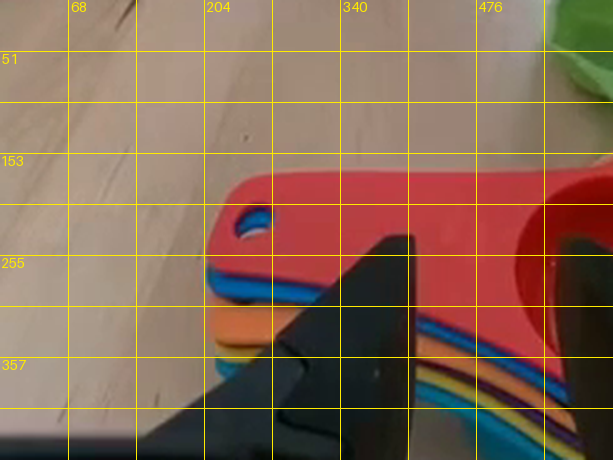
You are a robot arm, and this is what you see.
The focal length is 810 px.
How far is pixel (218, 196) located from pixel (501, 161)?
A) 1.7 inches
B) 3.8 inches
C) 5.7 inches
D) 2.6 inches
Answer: B)
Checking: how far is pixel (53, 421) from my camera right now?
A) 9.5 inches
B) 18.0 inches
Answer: A)
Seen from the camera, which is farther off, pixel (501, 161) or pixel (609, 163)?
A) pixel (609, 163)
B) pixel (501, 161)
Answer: B)
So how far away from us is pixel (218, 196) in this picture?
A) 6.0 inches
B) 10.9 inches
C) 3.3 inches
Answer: B)
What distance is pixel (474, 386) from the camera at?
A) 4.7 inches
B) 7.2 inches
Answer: B)
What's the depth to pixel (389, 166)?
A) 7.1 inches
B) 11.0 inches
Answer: B)
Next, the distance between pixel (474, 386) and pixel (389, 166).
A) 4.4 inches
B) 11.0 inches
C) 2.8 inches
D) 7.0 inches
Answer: A)
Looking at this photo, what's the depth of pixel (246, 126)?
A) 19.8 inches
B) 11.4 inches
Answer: B)
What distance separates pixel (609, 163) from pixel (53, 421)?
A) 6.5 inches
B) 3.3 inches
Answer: A)
